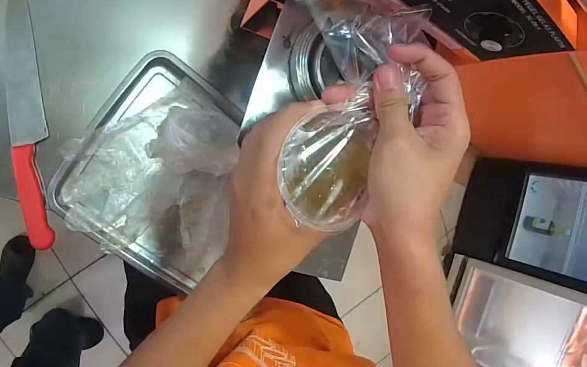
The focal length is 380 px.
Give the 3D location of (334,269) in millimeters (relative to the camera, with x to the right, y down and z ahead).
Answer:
(64, 133, 576)

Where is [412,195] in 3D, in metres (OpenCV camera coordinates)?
(0.079, 0.007, 0.244)

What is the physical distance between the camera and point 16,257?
944 mm

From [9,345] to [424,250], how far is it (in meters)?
1.257

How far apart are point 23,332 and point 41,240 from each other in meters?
0.929

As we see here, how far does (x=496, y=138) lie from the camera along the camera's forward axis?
1.549 metres

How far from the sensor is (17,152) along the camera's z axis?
365mm

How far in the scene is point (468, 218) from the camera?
5.397ft

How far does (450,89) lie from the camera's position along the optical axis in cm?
24.3

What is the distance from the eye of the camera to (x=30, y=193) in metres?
0.368

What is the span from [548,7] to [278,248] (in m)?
0.291

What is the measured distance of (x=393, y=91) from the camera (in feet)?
0.835

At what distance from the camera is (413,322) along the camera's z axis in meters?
0.277

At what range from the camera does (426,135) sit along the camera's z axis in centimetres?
24.9

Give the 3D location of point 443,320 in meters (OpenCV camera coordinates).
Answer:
(0.121, 0.107, 0.272)
